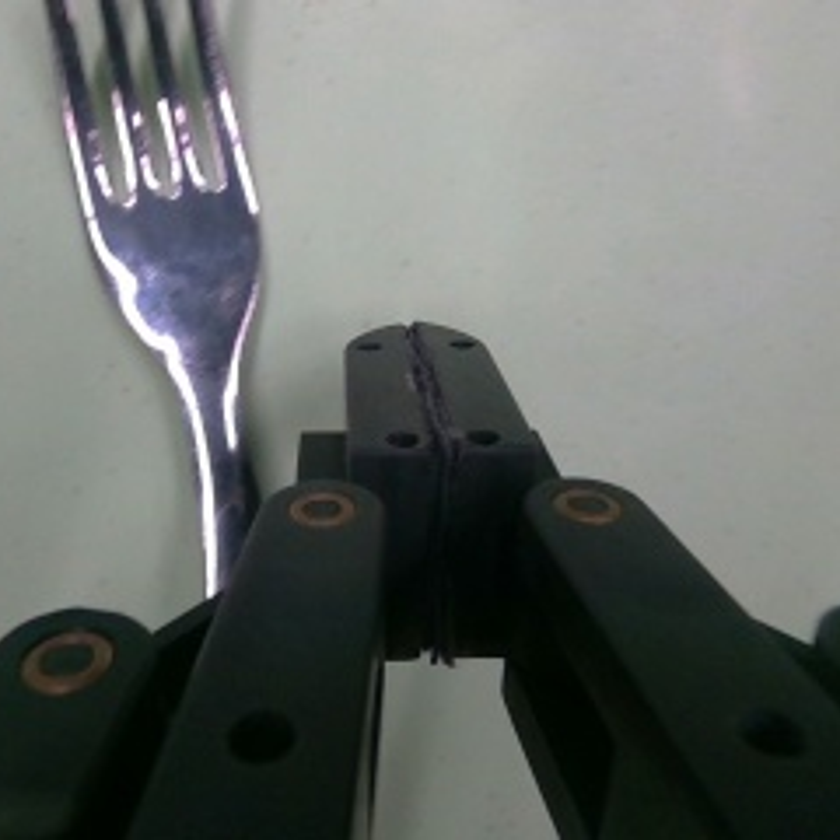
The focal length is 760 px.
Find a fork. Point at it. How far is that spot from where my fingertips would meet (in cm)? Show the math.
Where the fingertips would meet: at (425, 434), depth: about 11.2 cm
Fork: at (169, 201), depth: about 11.0 cm
Forward = object depth - fingertip depth = 11.0 - 11.2 = -0.2 cm
Right of the fingertips: about -3.7 cm
Down from the fingertips: about -3.4 cm
Total distance = sqrt(forward^2 + right^2 + down^2) = sqrt((-0.2)^2 + (-3.7)^2 + (-3.4)^2) = 5.0 cm
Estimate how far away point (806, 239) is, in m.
0.128
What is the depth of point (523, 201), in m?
0.120
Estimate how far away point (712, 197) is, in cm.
12.6
